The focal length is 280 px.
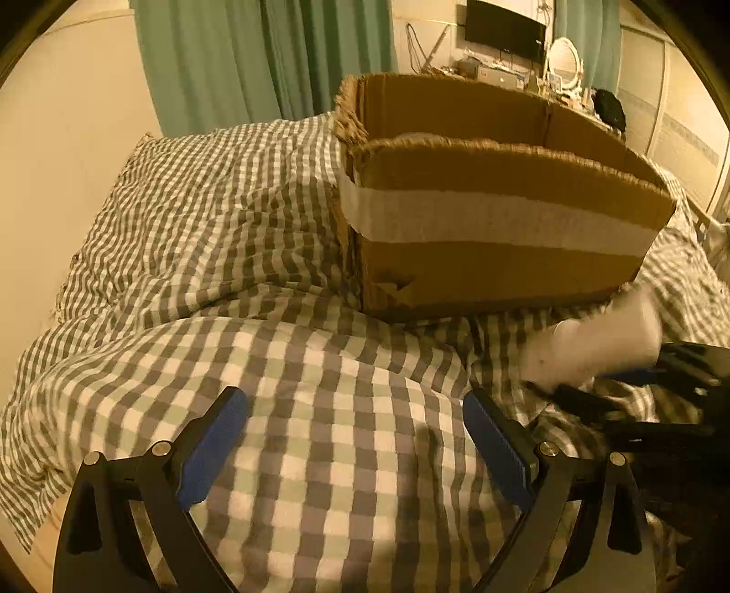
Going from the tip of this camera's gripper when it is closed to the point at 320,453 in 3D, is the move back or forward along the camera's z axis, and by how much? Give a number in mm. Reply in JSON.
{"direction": "back", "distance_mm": 31}

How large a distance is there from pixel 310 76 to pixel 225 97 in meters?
1.073

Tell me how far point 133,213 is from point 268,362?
40.3cm

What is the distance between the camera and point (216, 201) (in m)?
0.332

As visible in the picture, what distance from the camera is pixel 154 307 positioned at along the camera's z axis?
184mm

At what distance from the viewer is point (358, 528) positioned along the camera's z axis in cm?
7.8

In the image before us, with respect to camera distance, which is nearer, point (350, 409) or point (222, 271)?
point (350, 409)

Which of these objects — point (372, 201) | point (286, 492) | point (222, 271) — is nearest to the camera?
point (286, 492)

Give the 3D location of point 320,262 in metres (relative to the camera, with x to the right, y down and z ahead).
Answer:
(-0.030, -0.042, 0.233)

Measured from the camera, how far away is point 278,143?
39.7 centimetres

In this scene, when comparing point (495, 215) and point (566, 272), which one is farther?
point (566, 272)

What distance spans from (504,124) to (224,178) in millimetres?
403

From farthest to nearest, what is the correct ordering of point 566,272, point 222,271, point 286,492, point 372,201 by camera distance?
point 222,271 → point 566,272 → point 372,201 → point 286,492

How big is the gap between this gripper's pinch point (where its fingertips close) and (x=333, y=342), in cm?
3.1

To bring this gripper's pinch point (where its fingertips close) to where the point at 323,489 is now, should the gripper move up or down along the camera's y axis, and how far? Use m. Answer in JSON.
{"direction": "down", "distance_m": 0.029}

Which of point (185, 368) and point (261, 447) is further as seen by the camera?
point (185, 368)

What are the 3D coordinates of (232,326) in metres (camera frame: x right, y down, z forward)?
(-0.066, 0.008, 0.141)

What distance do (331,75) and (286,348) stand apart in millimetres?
2292

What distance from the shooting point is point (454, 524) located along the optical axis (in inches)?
3.68

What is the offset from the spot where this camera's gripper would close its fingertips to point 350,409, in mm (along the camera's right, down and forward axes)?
(-2, 9, -8)

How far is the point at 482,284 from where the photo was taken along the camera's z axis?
16.1 centimetres

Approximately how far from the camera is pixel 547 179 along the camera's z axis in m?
0.100

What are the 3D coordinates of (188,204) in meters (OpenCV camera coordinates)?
(-0.244, -0.158, 0.338)

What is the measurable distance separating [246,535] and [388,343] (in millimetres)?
136

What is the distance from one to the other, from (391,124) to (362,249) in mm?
227

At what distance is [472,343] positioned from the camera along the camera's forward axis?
20.3cm

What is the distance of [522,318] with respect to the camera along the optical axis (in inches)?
8.21
